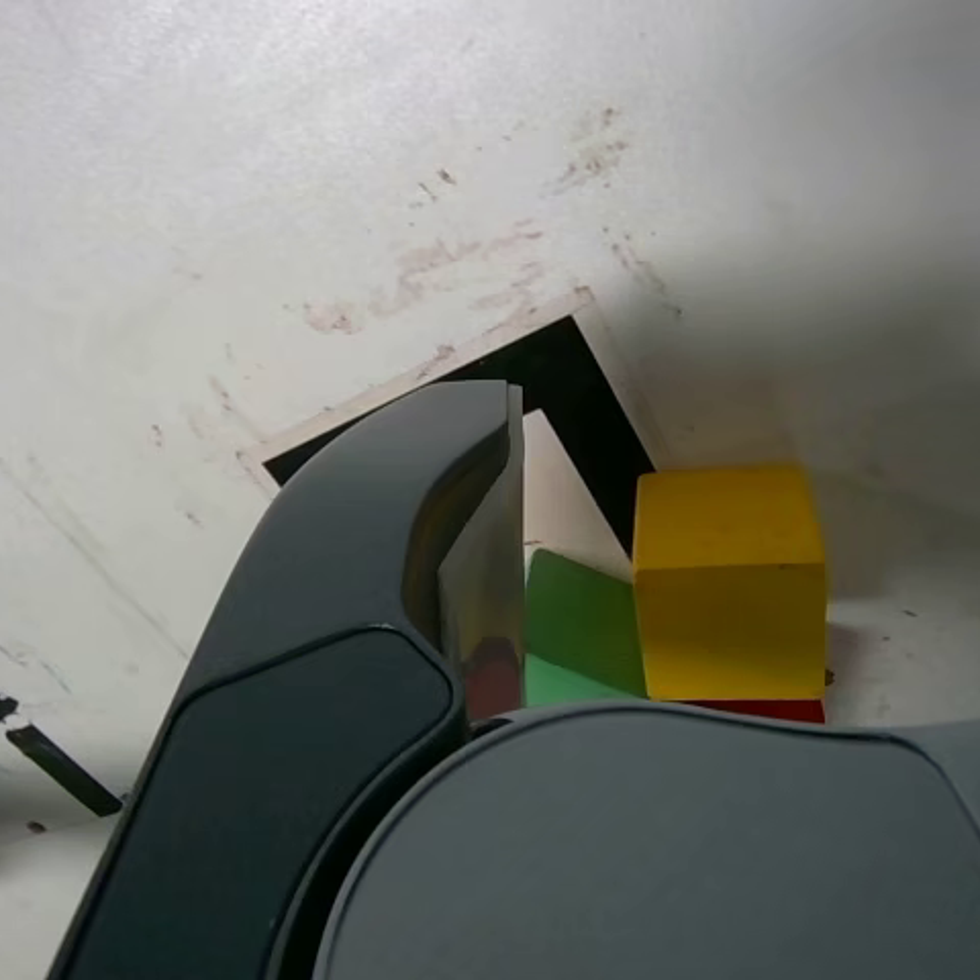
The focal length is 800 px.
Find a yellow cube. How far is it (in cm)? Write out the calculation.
Position in the image: (731, 586)
Opposite edges: (635, 582), (825, 582)
Span in pixels = 825 - 635 = 190 px
Real span ~ 3.8 cm
Depth = focal length * real span / span in pixels = 800 * 3.8 / 190 = 16.0 cm
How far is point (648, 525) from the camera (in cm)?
18.0
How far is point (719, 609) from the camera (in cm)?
16.7
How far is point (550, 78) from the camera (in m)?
0.158
